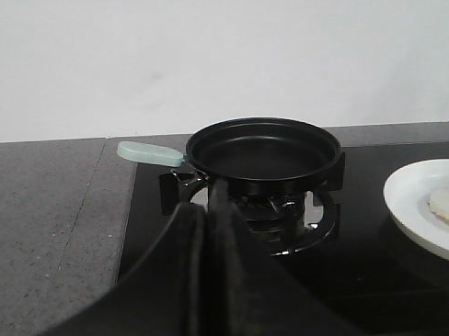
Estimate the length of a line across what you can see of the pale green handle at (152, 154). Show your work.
Physical size ≈ 6.4 cm
Edges: (117, 149), (183, 159)
Size in pixels = √((183 − 117)² + (159 − 149)²) = 67 px
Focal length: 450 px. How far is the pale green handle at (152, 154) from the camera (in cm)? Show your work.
Depth = focal length × physical size / size in pixels = 450 × 6.4 / 67 = 43.0 cm
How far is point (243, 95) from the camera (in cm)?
76.1
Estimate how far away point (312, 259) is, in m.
0.445
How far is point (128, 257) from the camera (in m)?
0.455
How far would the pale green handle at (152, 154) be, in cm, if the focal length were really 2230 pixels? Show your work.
Depth = focal length × physical size / size in pixels = 2230 × 6.4 / 67 = 213.0 cm
